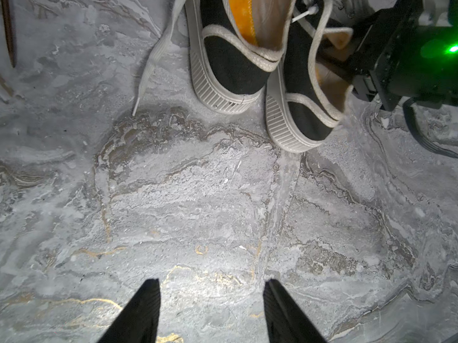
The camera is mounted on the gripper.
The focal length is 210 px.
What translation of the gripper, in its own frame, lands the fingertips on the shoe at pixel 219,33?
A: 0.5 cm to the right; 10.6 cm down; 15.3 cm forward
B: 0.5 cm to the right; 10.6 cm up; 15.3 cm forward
B: 0.5 cm to the right; 10.6 cm up; 15.3 cm forward
